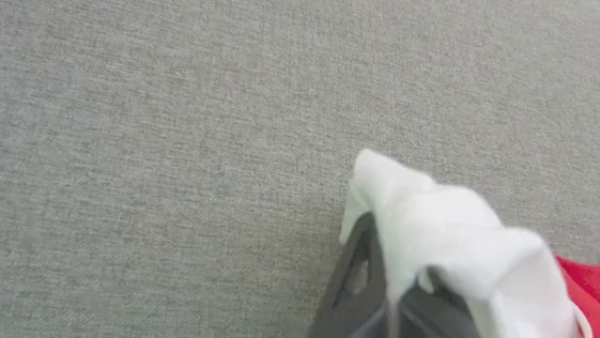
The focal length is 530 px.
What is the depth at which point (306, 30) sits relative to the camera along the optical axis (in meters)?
0.224

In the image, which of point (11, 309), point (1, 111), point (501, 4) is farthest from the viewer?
point (501, 4)

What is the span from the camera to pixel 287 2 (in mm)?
230

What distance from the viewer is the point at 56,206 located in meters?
0.161

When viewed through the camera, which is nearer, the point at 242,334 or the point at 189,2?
the point at 242,334

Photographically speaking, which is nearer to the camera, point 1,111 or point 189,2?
point 1,111

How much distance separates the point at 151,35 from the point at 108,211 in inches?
2.78

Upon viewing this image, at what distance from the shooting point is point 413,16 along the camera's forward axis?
25.2cm

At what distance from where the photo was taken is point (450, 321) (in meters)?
0.074

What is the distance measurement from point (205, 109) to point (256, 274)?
62mm

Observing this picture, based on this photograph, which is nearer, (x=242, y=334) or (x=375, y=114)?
(x=242, y=334)

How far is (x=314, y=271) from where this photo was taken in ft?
0.564

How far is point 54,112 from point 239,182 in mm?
60

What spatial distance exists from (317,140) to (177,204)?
56mm

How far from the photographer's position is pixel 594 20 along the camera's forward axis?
32.0 cm

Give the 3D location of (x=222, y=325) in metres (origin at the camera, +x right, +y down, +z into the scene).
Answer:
(-0.023, 0.047, 0.157)

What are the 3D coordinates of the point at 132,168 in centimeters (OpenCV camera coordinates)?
(-5.2, 0.0, 17.2)

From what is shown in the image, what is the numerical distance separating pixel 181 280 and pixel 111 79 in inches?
2.90

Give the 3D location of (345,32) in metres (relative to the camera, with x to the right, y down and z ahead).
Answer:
(0.021, -0.060, 0.231)

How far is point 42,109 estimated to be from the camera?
0.569 feet

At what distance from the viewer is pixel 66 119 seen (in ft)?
0.572

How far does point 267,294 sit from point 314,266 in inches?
0.72

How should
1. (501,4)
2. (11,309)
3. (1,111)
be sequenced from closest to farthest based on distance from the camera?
(11,309)
(1,111)
(501,4)
